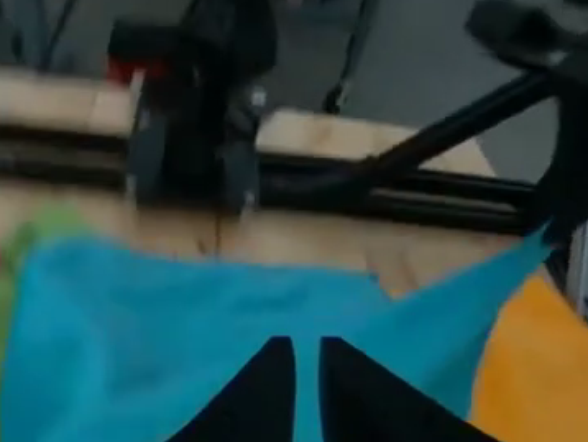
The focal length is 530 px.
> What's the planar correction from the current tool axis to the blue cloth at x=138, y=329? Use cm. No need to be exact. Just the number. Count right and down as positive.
[-10, 11]
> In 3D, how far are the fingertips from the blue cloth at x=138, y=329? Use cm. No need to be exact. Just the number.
28
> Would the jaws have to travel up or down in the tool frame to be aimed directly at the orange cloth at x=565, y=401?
down
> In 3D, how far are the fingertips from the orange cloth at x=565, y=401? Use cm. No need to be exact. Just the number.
38
